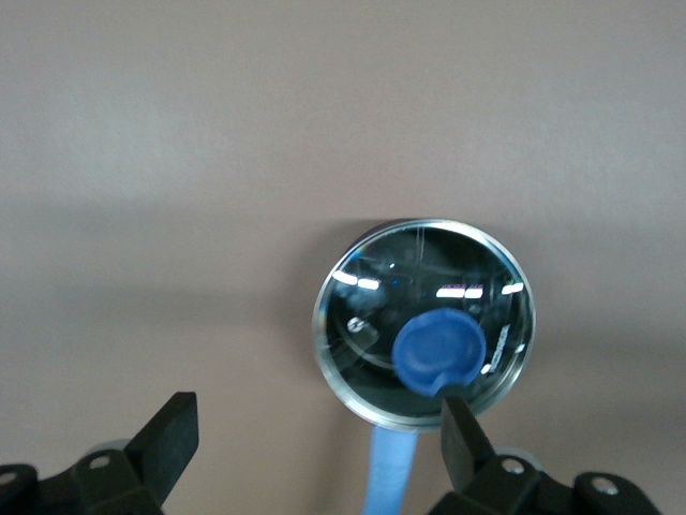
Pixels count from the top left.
### how far is it the surface at (409,379) to the surface at (302,222)
(A) 171 mm
(B) 87 mm
(C) 122 mm
(A) 171 mm

### how far is it the surface at (208,459) to the surface at (239,178)
(A) 141 mm
(B) 295 mm
(C) 1297 mm
(D) 619 mm
(B) 295 mm

### how far is it the surface at (467,148) to the surface at (535,279)
(A) 24 mm
(B) 79 mm
(C) 143 mm
(D) 44 mm
(C) 143 mm

### distance camera the surface at (239,178)
(A) 565 mm
(B) 387 mm
(B) 387 mm

### How far does the surface at (409,379) lie from the point of view of this shot?
(A) 353 mm
(B) 218 mm
(C) 928 mm
(D) 573 mm
(A) 353 mm

### Estimate how far from the lens the surface at (208,459) is.
(A) 437 mm
(B) 720 mm
(A) 437 mm

### does the surface at (467,148) sit further than 200 mm away from the lens
(A) Yes
(B) No
(A) Yes

